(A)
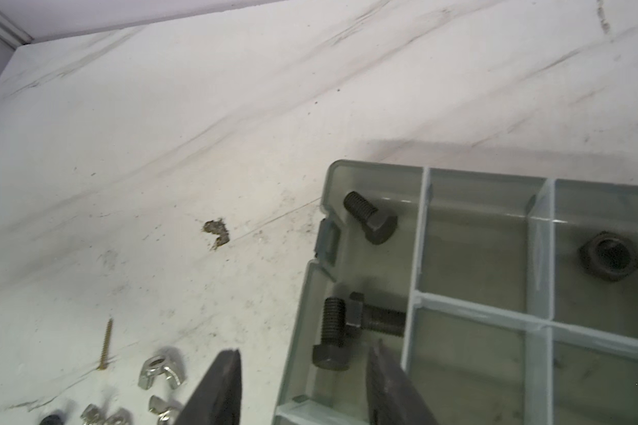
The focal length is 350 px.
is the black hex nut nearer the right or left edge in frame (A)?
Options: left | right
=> right
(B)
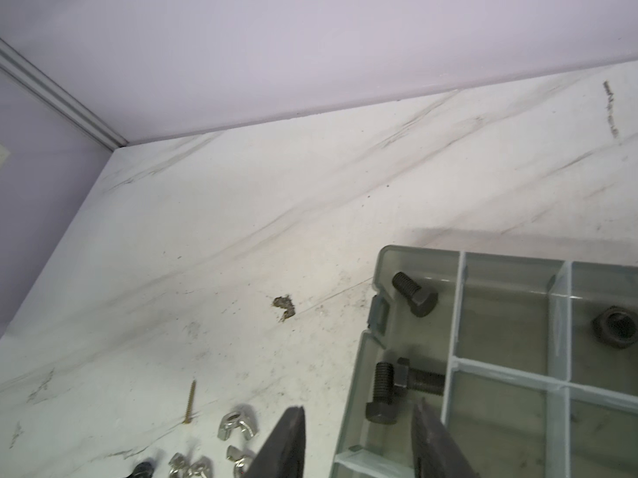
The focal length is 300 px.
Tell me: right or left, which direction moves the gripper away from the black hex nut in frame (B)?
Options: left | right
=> left
